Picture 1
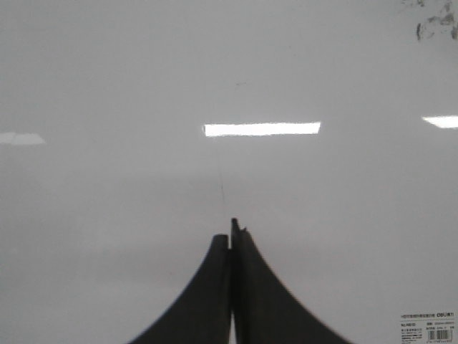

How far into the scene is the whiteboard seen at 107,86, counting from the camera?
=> about 12.3 inches
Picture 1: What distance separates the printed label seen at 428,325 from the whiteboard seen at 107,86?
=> about 13.9 inches
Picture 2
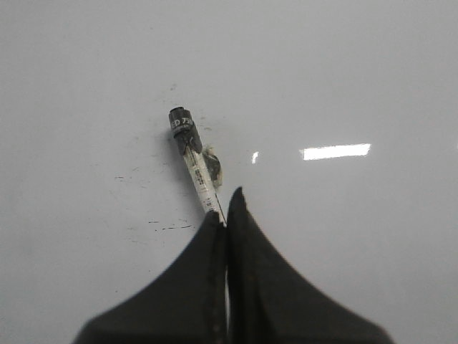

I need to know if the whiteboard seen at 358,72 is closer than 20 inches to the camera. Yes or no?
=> yes
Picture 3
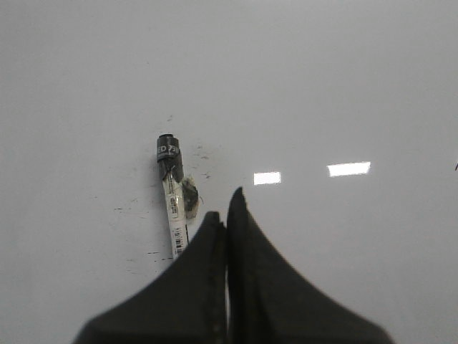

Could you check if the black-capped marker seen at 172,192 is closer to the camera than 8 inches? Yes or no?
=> no
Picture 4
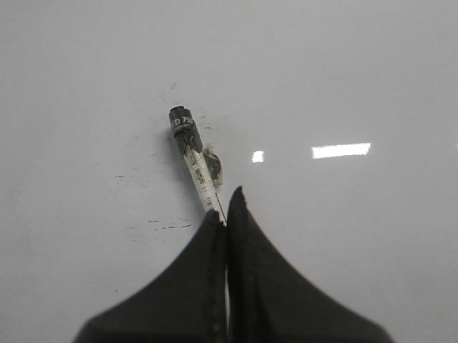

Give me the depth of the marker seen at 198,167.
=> about 11.5 inches
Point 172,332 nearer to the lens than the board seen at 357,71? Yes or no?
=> yes
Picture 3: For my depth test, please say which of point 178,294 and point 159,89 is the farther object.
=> point 159,89
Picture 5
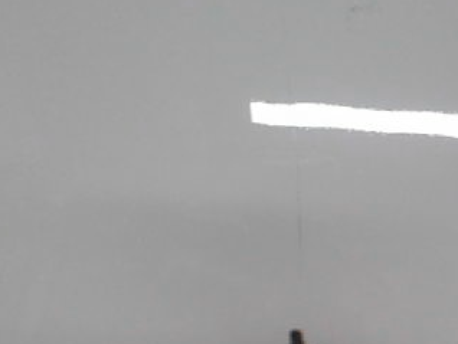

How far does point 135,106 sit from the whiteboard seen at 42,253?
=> about 3.0 inches
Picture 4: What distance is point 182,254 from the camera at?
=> about 3.6 inches
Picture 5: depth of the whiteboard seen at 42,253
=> about 12.5 inches
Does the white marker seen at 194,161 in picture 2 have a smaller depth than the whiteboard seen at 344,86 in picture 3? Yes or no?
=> yes
